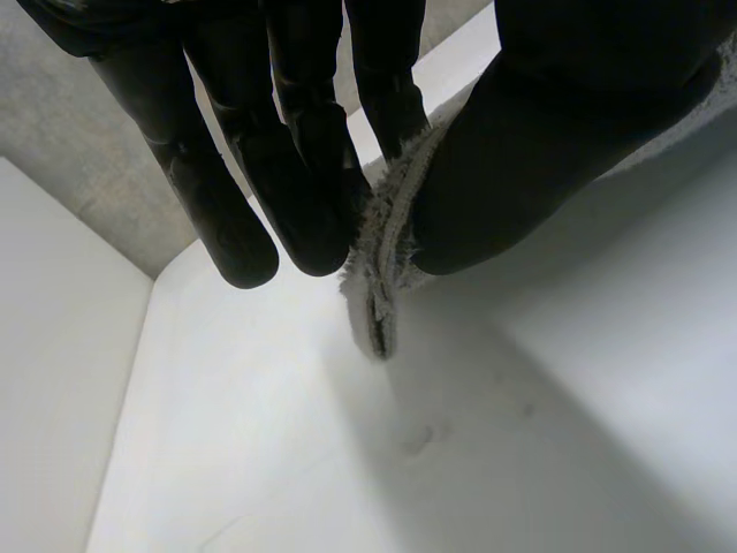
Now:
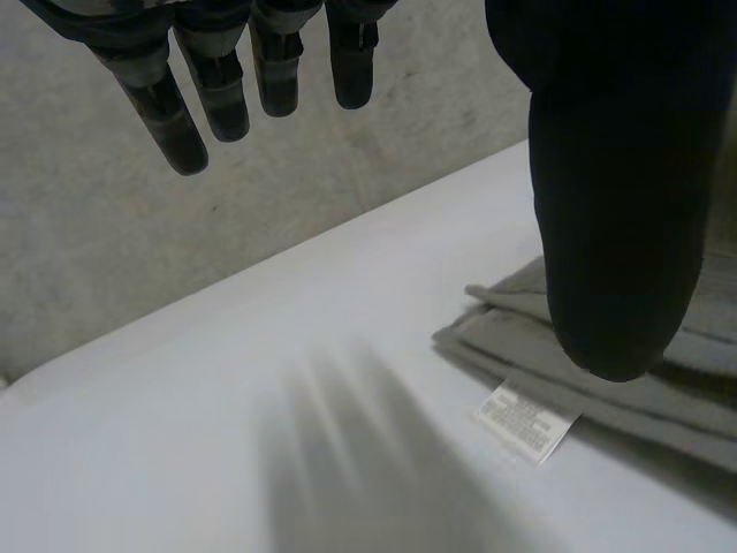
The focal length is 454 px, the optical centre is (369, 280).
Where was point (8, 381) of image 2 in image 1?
[152, 279]
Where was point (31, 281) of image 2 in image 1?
[142, 187]
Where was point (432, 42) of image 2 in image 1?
out of view
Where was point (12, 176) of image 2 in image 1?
[97, 89]
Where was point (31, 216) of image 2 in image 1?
[124, 124]
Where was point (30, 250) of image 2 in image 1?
[133, 158]
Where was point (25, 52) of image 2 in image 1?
out of view
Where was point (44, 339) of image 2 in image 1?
[167, 237]
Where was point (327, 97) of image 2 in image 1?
out of view
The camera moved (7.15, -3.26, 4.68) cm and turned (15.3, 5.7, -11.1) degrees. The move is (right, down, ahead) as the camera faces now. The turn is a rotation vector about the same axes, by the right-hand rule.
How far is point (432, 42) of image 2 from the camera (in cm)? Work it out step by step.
In image 1: out of view, so can't triangulate
Estimated depth ≈ 68.1 cm
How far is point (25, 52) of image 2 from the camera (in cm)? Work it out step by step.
In image 1: out of view, so can't triangulate
Estimated depth ≈ 53.7 cm
